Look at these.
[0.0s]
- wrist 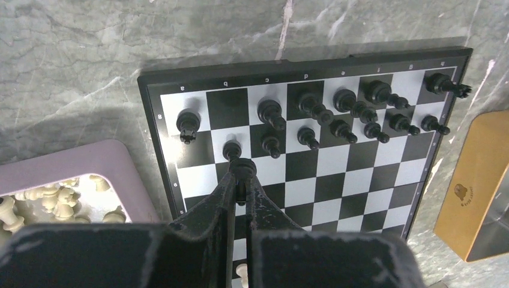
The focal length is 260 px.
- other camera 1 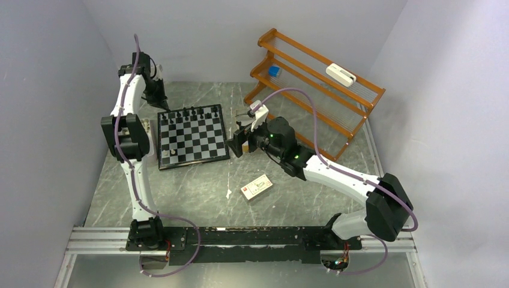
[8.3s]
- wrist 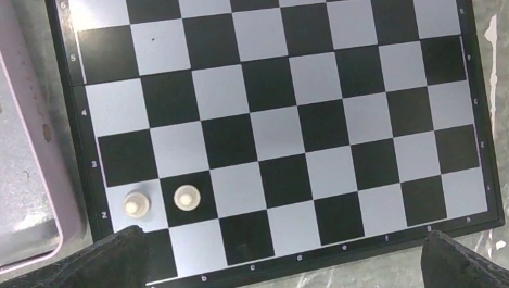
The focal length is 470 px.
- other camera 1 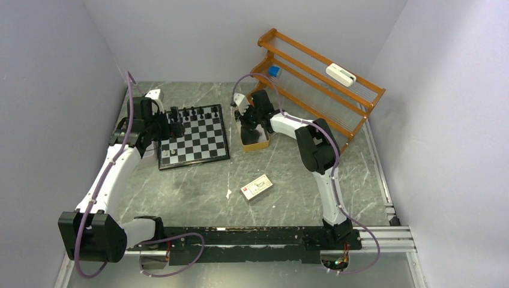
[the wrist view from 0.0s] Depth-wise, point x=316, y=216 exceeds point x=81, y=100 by 8.7 centimeters.
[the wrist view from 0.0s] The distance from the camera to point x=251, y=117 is 21.1 centimeters.
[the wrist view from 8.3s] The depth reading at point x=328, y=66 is 31.6 centimeters.
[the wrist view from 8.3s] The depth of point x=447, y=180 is 32.2 centimeters.
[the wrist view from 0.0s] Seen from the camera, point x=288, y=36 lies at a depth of 20.3 centimeters.
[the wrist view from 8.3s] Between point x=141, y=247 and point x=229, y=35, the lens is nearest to point x=141, y=247.
